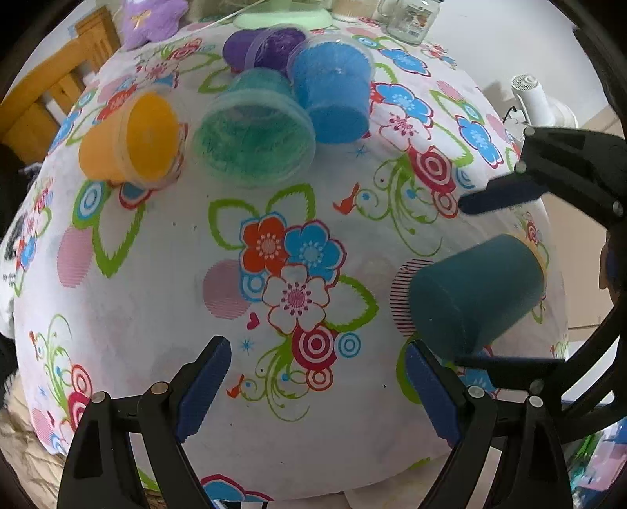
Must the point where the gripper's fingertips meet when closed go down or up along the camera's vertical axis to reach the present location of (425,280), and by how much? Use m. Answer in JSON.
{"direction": "up", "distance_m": 0.030}

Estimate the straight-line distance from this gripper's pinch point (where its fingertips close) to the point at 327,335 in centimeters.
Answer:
2.1

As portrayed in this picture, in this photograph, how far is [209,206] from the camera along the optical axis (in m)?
0.155

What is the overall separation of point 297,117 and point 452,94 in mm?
313

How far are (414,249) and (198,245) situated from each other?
155mm

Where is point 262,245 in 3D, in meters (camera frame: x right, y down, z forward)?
(-0.035, -0.018, 0.155)

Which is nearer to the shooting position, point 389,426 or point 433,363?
point 433,363

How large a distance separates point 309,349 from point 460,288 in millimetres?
98

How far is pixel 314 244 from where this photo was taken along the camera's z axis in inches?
6.31

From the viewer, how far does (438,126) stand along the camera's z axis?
21.0cm

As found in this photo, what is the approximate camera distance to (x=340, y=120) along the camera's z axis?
145 mm

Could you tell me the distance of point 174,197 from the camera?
0.152m

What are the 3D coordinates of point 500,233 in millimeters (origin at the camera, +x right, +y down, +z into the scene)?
(190, -41, 193)

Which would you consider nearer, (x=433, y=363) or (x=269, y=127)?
(x=433, y=363)

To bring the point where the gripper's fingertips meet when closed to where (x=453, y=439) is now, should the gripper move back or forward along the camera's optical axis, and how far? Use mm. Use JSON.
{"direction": "back", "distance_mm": 76}

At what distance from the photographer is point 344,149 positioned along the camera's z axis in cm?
18.0

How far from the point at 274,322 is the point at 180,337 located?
6.4 cm

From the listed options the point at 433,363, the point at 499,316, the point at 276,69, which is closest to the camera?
the point at 433,363

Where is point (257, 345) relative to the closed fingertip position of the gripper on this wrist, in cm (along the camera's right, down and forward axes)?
(-3.6, 1.0, 1.2)

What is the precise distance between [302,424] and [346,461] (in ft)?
0.155

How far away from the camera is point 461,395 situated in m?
0.066

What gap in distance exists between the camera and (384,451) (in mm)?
138

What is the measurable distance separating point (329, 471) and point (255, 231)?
0.590 feet

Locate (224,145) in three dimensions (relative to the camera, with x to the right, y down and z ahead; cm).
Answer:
(-6.5, -9.2, 14.7)

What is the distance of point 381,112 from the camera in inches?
7.85

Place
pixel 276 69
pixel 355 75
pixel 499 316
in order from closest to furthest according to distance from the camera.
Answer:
1. pixel 499 316
2. pixel 355 75
3. pixel 276 69
